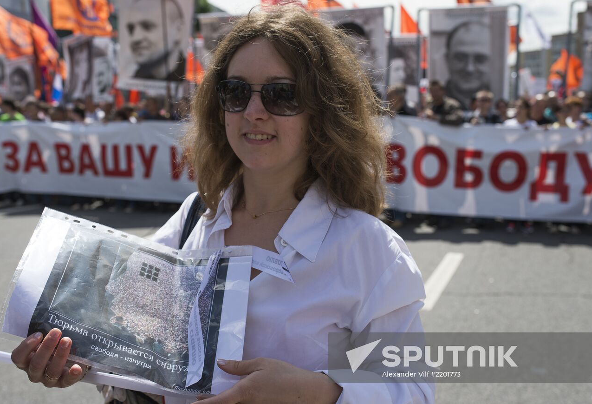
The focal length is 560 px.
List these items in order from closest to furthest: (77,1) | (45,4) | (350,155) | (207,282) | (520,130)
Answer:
(207,282) < (350,155) < (520,130) < (77,1) < (45,4)

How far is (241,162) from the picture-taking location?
1.86 metres

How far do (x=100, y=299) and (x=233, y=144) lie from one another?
550 millimetres

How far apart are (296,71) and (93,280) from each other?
2.40 feet

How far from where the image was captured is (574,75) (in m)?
13.9

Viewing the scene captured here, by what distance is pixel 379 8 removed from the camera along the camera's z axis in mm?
8863

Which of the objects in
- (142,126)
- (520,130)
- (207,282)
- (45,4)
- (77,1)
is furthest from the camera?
(45,4)

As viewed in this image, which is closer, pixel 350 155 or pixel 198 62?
pixel 350 155

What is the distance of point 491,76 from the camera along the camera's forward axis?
9278 millimetres

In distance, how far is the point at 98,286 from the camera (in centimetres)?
130

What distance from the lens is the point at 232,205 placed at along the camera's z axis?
68.5 inches

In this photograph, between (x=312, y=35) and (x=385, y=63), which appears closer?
(x=312, y=35)

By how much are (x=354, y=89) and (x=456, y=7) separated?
831 cm

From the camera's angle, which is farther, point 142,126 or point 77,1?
point 77,1

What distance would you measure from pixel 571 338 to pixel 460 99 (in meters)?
6.34

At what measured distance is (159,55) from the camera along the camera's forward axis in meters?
10.2

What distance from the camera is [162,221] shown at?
8767mm

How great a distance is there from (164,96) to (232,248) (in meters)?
11.4

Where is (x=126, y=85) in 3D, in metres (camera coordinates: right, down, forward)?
(-3.13, -2.14, 10.38)

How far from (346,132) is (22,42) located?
1845cm

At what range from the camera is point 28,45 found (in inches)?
693

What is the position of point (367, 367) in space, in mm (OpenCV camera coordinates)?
(180, 418, 1400)

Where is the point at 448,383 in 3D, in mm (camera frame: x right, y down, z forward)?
(947, 1126, 3439)
